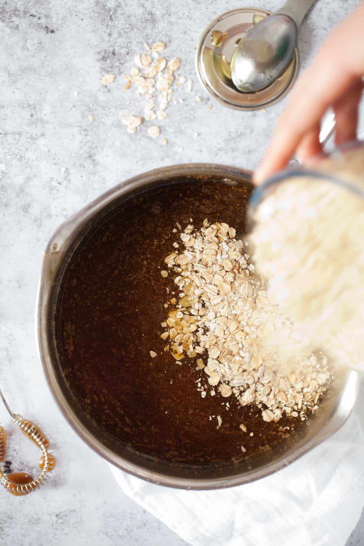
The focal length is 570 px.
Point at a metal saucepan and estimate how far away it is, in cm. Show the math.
Pixel: (91, 428)
Edge pixels: (71, 218), (252, 480)
Apparent size = √((252 - 71)² + (480 - 218)²) = 318 px
Real size ≈ 20.0 cm
Distance = focal length × real size / apparent size = 570 × 20.0 / 318 = 35.8 cm
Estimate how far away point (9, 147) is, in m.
0.40
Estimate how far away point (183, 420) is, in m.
0.39
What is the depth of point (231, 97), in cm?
39.5
